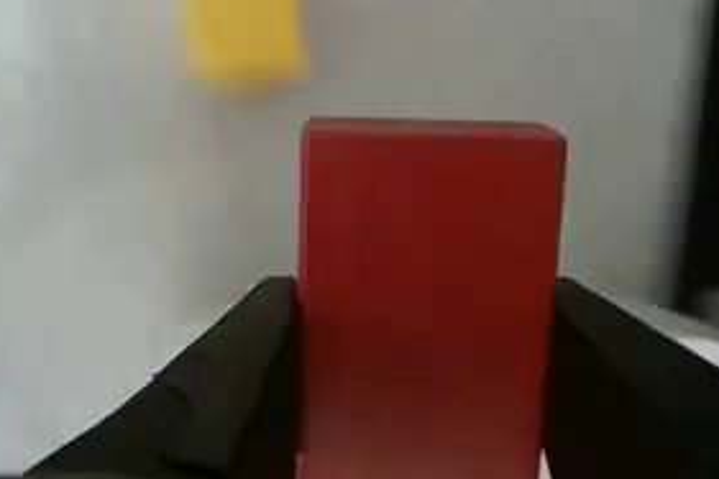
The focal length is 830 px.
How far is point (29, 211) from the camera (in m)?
0.25
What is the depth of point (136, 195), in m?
0.26
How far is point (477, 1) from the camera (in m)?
0.28
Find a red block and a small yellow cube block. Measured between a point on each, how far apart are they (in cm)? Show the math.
Red block: pixel (431, 198), depth: about 9.1 cm
Small yellow cube block: pixel (244, 39), depth: about 22.6 cm
Difference across the image: about 5.2 cm
Depth difference = 22.6 - 9.1 = 13.5 cm
Straight-line distance = sqrt(difference across the image^2 + depth difference^2) = sqrt(5.2^2 + 13.5^2) = 14.5 cm
